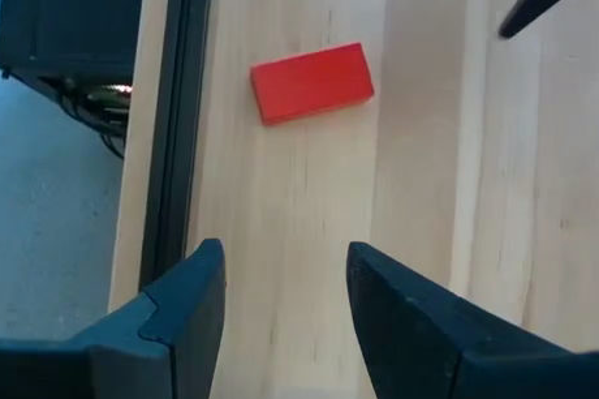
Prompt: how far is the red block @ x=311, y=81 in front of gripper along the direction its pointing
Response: 130 mm.

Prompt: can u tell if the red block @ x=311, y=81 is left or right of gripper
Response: Right.

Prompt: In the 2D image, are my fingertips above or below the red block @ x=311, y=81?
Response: Below.

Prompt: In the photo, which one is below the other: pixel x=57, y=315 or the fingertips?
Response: Pixel x=57, y=315.

